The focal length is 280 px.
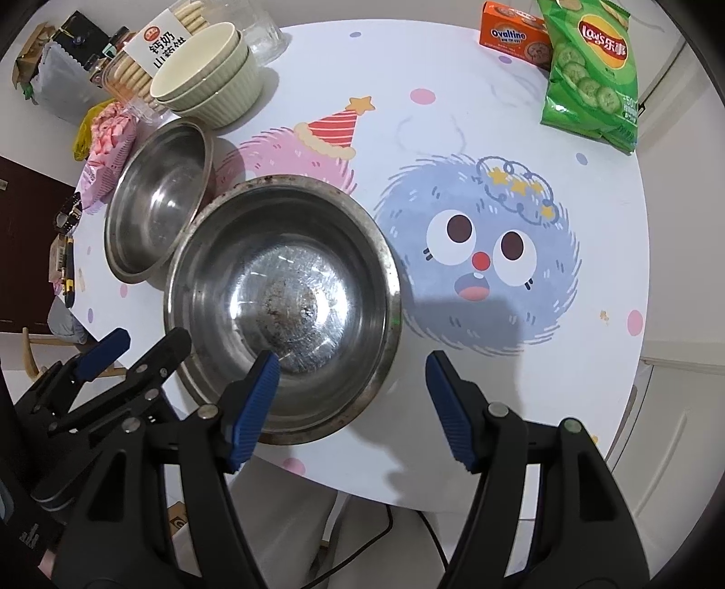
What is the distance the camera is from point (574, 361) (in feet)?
0.544

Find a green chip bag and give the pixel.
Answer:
(589, 73)

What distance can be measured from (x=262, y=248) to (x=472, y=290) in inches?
6.66

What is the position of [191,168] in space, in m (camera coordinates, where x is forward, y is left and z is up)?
(0.262, 0.182, 0.133)

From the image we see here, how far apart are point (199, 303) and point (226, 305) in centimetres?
2.6

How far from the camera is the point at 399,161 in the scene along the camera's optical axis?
0.216 m

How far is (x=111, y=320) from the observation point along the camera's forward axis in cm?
27.8

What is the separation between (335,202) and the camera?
0.168 metres

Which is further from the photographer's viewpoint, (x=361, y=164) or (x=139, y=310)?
(x=139, y=310)

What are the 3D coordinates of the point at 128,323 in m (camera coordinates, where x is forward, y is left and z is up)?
(0.267, 0.278, -0.048)

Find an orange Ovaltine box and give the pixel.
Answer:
(517, 36)

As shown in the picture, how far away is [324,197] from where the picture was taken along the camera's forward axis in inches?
6.75

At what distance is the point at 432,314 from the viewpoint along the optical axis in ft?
0.647

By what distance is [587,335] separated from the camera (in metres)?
0.166

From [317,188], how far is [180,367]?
0.167 m

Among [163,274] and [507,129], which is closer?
[507,129]

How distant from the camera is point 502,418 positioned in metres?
0.067
